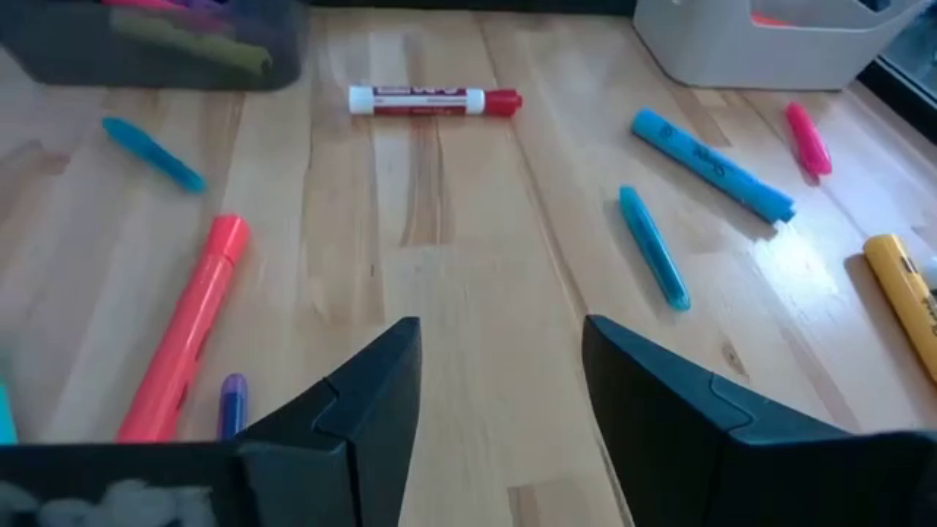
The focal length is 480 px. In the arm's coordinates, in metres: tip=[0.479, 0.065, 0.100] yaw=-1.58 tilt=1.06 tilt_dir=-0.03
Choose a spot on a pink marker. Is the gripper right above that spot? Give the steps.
Pink marker: pixel (811, 148)
Spot straight below the gripper: (476, 480)
Error right in the picture: about 0.250 m
Error up in the picture: about 0.233 m
Picture right, in the arm's axes = (cos(yaw), sin(yaw)) = (cos(-1.58), sin(-1.58)) = (-0.009, -1.000)
Picture up, in the arm's axes = (-sin(yaw), cos(yaw)) = (1.000, -0.009)
Move = error right * picture right + error up * picture up = 0.250 * (-0.009, -1.000) + 0.233 * (1.000, -0.009) = (0.231, -0.252) m
Goal = tip + move = (0.479, 0.065) + (0.231, -0.252) = (0.710, -0.187) m
Distance to move = sqrt(0.231^2 + (-0.252)^2) = 0.342 m
Lined up (within 0.02 m)? 0.342 >= 0.02, so no
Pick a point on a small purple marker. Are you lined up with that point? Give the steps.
Small purple marker: pixel (232, 415)
Spot straight below the gripper: (476, 480)
Error right in the picture: about -0.101 m
Error up in the picture: about 0.019 m
Picture right, in the arm's axes = (cos(yaw), sin(yaw)) = (cos(-1.58), sin(-1.58)) = (-0.009, -1.000)
Picture up, in the arm's axes = (-sin(yaw), cos(yaw)) = (1.000, -0.009)
Move = error right * picture right + error up * picture up = -0.101 * (-0.009, -1.000) + 0.019 * (1.000, -0.009) = (0.020, 0.101) m
Goal = tip + move = (0.479, 0.065) + (0.020, 0.101) = (0.499, 0.166) m
Distance to move = sqrt(0.020^2 + 0.101^2) = 0.103 m
Lined up (within 0.02 m)? 0.103 >= 0.02, so no
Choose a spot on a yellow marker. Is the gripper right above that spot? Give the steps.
Yellow marker: pixel (912, 300)
Spot straight below the gripper: (476, 480)
Error right in the picture: about 0.240 m
Error up in the picture: about 0.095 m
Picture right, in the arm's axes = (cos(yaw), sin(yaw)) = (cos(-1.58), sin(-1.58)) = (-0.009, -1.000)
Picture up, in the arm's axes = (-sin(yaw), cos(yaw)) = (1.000, -0.009)
Move = error right * picture right + error up * picture up = 0.240 * (-0.009, -1.000) + 0.095 * (1.000, -0.009) = (0.093, -0.241) m
Goal = tip + move = (0.479, 0.065) + (0.093, -0.241) = (0.572, -0.176) m
Distance to move = sqrt(0.093^2 + (-0.241)^2) = 0.258 m
Lined up (within 0.02 m)? 0.258 >= 0.02, so no
